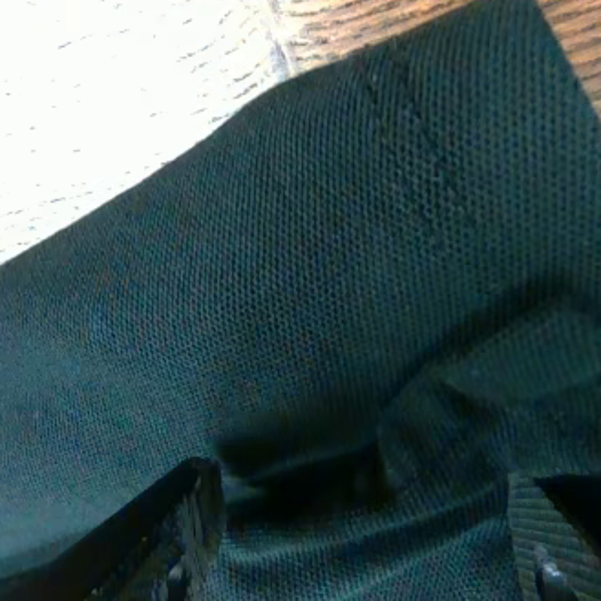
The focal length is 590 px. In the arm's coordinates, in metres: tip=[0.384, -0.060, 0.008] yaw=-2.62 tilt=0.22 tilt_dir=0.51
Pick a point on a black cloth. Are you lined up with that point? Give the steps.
Black cloth: pixel (366, 311)
Spot straight below the gripper: (379, 444)
Offset right in the picture ≈ -0.003 m
Offset up in the picture ≈ 0.026 m
Picture right, in the arm's axes = (cos(yaw), sin(yaw)) = (cos(-2.62), sin(-2.62)) = (-0.867, -0.498)
Picture up, in the arm's axes = (-sin(yaw), cos(yaw)) = (0.498, -0.867)
Move = offset right · picture right + offset up · picture up = -0.003 · (-0.867, -0.498) + 0.026 · (0.498, -0.867) = (0.016, -0.021) m
Goal = tip + move = (0.384, -0.060) + (0.016, -0.021) = (0.400, -0.081) m
Length of the move = √(0.016² + (-0.021)²) = 0.026 m
Lined up (within 0.02 m)? 0.026 ≥ 0.02, so no
